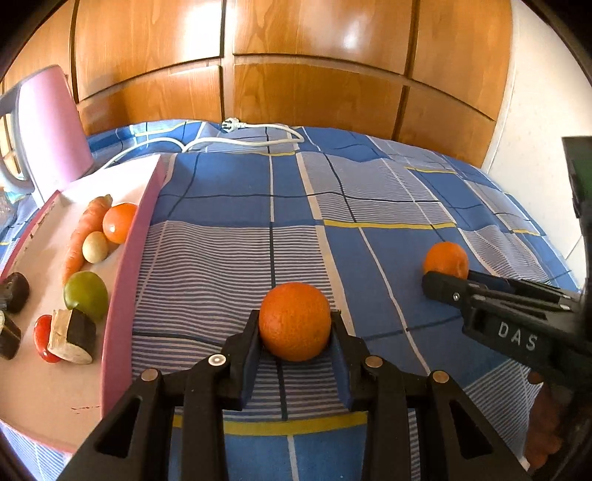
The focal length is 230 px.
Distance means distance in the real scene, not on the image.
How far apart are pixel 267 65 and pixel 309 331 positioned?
0.459 meters

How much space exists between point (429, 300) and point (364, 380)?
102 millimetres

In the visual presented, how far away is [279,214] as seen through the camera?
0.202 m

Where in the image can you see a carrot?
(83, 232)

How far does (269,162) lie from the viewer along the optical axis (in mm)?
269

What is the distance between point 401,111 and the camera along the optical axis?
40.3 centimetres

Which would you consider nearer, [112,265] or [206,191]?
[112,265]

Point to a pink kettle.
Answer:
(48,125)

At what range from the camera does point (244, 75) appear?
1.067ft

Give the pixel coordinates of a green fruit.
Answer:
[85, 293]

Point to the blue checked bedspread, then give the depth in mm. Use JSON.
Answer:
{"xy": [370, 192], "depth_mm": 246}

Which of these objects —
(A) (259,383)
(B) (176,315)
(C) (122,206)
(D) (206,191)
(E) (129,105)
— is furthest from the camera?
(E) (129,105)

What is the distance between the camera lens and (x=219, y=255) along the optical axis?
6.30 inches

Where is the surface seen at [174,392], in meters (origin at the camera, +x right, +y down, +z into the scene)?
(-0.043, 0.048, 0.063)

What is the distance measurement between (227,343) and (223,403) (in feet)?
0.099

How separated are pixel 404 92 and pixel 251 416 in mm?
590

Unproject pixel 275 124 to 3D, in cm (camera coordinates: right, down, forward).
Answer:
(-3.4, -24.5, 36.8)

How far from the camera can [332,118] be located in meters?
0.411

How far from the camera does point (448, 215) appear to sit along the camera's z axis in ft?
0.749

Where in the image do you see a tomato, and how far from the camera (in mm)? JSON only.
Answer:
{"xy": [119, 221], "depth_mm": 137}

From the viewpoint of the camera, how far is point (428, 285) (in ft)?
0.455

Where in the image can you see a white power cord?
(246,142)

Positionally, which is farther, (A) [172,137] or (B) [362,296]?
(A) [172,137]
